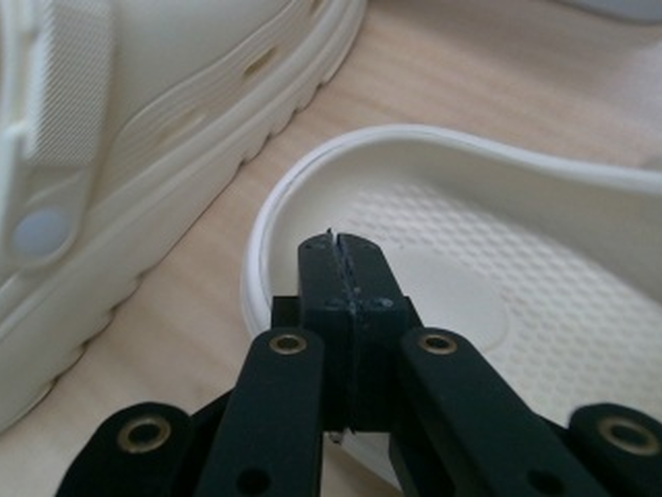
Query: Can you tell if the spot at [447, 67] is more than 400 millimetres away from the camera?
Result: No.
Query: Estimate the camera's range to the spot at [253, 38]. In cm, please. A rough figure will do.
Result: 15 centimetres.
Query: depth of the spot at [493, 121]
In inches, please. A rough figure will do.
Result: 7 inches.
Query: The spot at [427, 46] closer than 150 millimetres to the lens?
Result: No.
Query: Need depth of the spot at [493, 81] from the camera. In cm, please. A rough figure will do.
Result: 18 centimetres.
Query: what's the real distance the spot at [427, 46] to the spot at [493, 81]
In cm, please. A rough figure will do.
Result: 3 centimetres.
